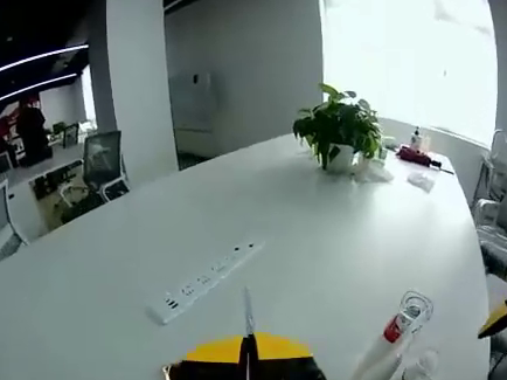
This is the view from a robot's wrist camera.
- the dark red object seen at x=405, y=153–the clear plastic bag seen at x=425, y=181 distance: 367 mm
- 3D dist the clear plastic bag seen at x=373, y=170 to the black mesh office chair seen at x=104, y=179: 1864 mm
